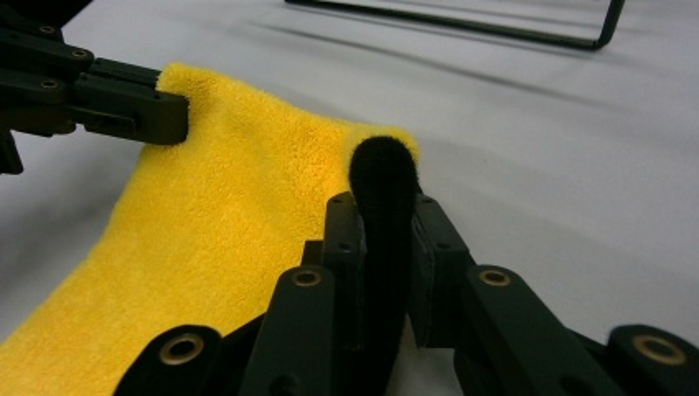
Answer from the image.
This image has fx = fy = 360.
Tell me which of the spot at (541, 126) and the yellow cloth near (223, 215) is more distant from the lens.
The yellow cloth near (223, 215).

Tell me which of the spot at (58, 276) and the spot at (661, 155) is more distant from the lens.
The spot at (58, 276).

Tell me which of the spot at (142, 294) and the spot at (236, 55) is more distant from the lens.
The spot at (236, 55).

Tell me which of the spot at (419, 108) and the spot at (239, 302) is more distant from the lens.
The spot at (419, 108).

